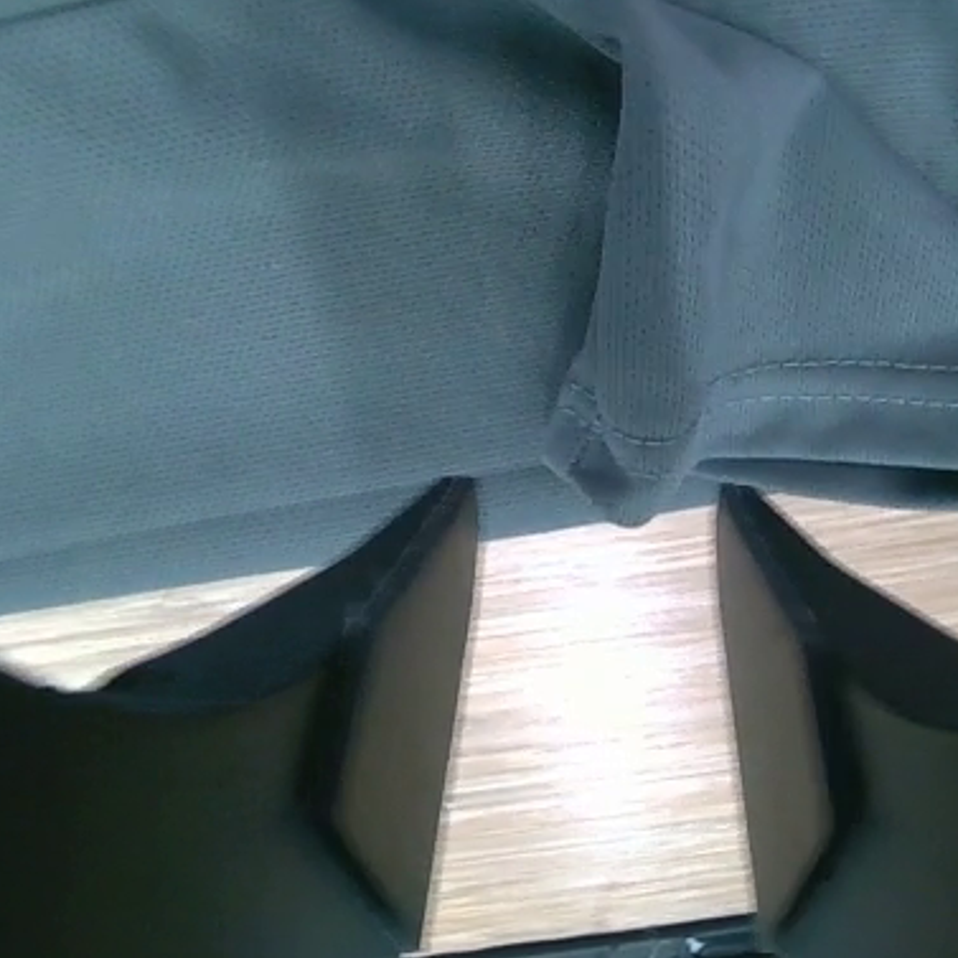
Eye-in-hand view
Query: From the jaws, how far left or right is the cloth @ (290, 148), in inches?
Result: left: 1.9 inches
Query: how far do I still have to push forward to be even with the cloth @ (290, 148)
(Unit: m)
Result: 0.049 metres
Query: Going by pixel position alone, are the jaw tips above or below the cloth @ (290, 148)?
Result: below
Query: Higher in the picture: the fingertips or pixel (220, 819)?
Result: the fingertips
